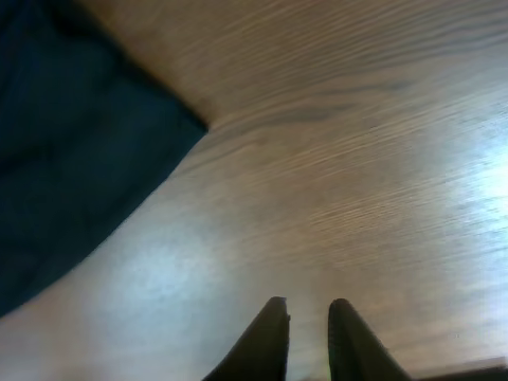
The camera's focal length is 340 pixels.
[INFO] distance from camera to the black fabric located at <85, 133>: 240 mm
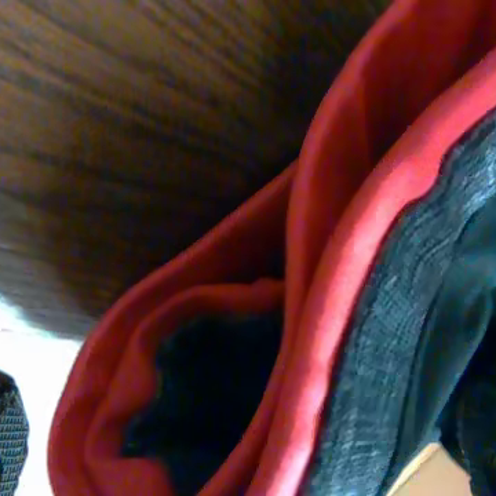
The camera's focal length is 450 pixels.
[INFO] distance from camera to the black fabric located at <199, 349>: 91 mm
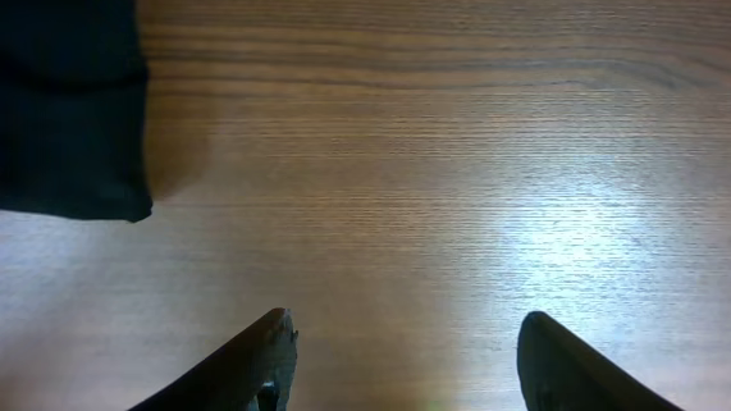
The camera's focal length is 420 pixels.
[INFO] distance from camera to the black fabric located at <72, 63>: 216 mm
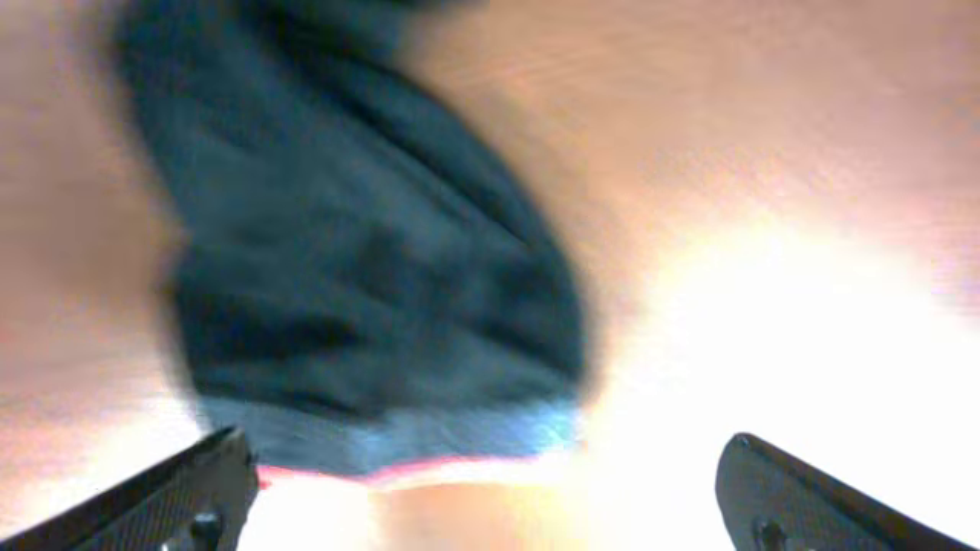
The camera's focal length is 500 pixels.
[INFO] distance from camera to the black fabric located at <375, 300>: 287 mm
